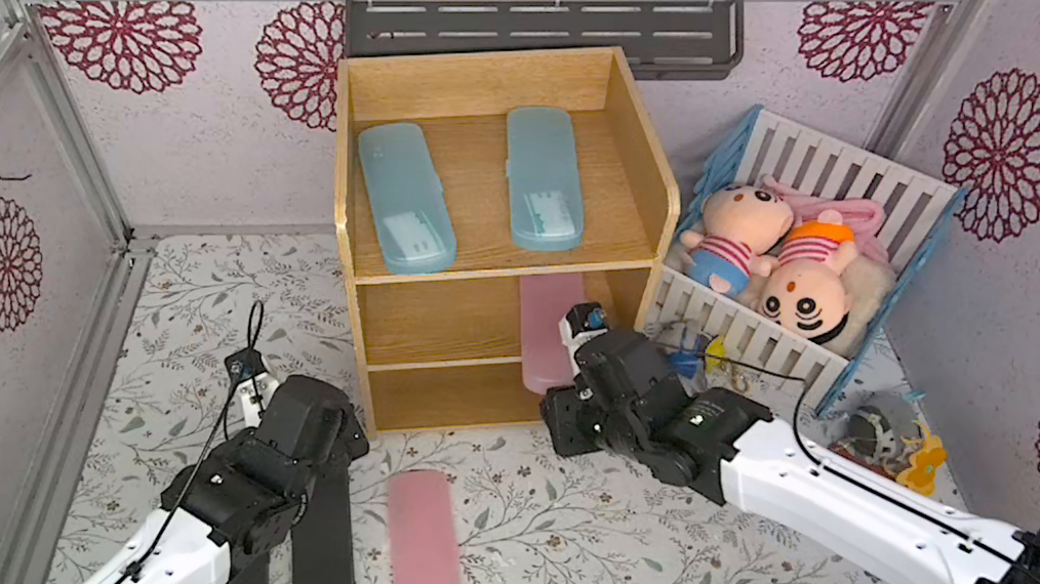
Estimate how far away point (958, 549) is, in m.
0.459
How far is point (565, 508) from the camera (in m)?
0.938
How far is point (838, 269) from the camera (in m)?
0.999
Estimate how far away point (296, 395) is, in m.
0.615
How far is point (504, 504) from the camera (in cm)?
94.1
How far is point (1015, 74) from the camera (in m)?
0.912
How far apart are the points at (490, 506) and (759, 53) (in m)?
0.717
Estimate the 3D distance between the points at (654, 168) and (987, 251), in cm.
53.6
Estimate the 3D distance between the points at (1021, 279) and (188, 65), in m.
1.094
